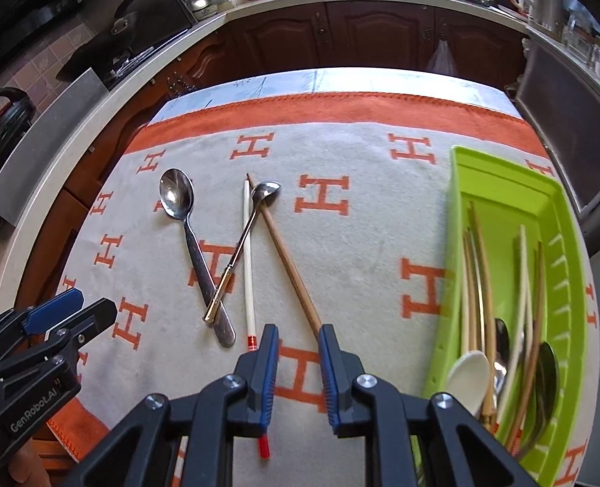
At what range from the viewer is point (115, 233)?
0.888ft

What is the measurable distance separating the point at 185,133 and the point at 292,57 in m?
0.71

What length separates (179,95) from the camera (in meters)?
0.56

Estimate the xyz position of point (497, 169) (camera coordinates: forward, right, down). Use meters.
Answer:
(0.161, 0.164, -0.066)

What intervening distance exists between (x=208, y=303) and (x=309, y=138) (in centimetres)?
19.7

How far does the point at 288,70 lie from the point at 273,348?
1.04 m

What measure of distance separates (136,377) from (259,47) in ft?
3.43

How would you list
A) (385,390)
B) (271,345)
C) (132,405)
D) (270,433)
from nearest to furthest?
1. (385,390)
2. (271,345)
3. (270,433)
4. (132,405)

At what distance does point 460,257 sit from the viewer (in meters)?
0.12

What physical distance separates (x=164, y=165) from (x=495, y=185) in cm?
38.4

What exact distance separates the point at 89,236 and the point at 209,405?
367 mm

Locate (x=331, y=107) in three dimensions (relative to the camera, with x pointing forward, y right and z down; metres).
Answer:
(0.291, 0.039, -0.172)

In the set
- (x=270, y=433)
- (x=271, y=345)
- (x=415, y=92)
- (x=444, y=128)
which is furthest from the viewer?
(x=415, y=92)

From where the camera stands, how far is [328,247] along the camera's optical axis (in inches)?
7.81

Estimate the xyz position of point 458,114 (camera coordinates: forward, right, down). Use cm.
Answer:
(25.2, 20.0, -16.9)

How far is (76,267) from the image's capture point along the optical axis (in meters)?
0.26

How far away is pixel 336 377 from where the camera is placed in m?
0.08

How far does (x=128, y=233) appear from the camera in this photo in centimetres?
26.2

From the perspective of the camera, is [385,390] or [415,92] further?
[415,92]

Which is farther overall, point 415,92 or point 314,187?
point 415,92

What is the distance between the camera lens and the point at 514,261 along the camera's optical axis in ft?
0.51

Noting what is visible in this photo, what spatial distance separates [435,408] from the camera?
0.06 m

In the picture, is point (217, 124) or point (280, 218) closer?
point (280, 218)
